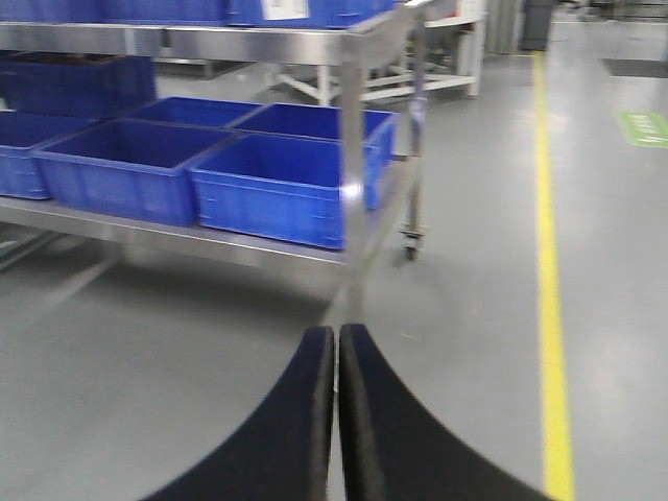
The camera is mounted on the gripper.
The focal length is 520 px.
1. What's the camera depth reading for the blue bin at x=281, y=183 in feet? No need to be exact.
4
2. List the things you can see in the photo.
There are blue bins, a metal rack on wheels, a grey floor with a yellow line, a green patch on the floor, and dark gripper fingers.
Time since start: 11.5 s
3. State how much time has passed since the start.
11.5 seconds have passed since the start.
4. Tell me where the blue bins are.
On the metal rack's shelves.
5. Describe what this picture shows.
A dark gripper points toward a metal rack holding blue bins, standing on a shiny grey floor marked with a yellow line.
